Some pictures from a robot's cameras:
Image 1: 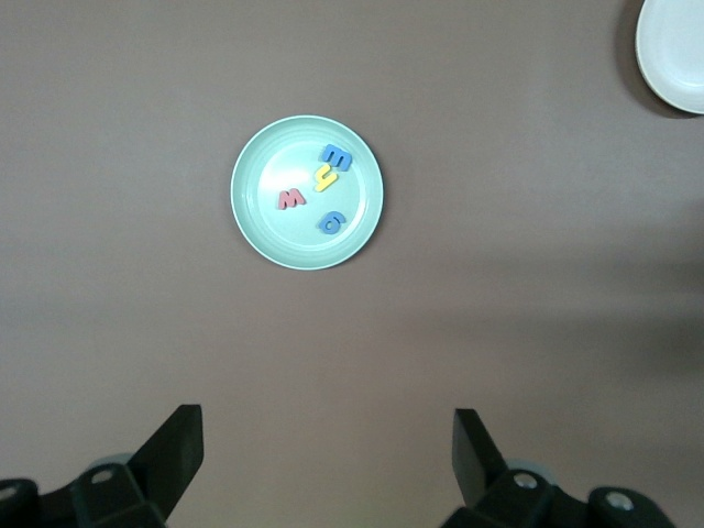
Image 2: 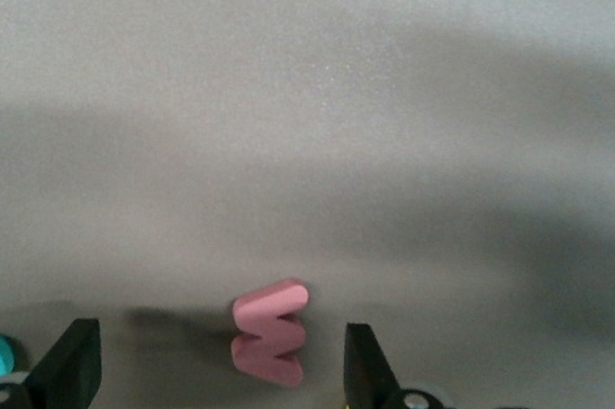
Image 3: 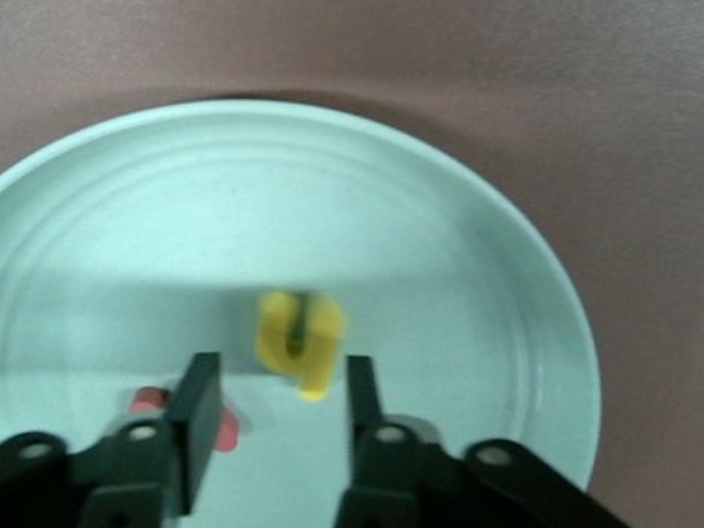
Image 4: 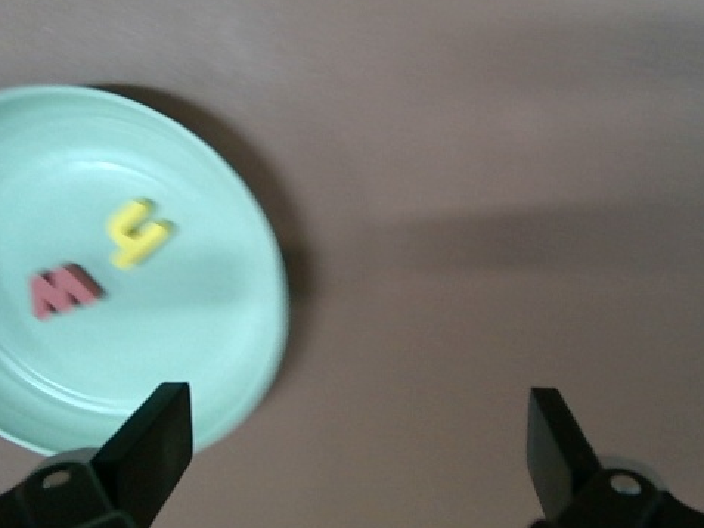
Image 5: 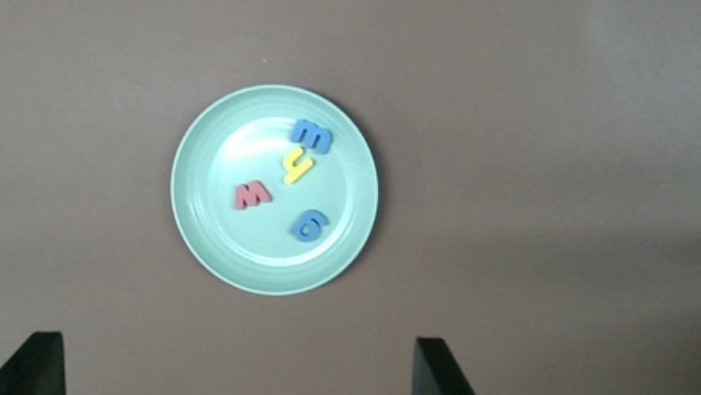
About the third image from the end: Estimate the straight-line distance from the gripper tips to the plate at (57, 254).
about 78 millimetres

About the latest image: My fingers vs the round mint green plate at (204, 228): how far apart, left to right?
left by 63 millimetres

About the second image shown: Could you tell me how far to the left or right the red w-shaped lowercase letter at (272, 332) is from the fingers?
right by 17 millimetres

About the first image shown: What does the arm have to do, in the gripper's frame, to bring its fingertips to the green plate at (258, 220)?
left by 121 millimetres / up by 91 millimetres / forward by 423 millimetres

